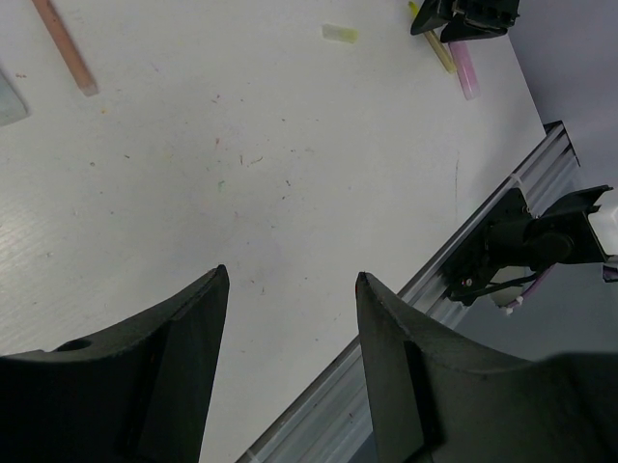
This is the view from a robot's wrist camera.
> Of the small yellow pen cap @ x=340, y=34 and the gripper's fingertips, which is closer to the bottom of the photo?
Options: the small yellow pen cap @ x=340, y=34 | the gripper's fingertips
the gripper's fingertips
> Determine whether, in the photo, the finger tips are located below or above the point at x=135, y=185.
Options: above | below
below
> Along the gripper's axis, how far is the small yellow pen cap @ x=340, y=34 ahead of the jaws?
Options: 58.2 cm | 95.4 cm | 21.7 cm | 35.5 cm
35.5 cm
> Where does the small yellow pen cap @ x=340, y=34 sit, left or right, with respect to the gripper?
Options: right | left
right
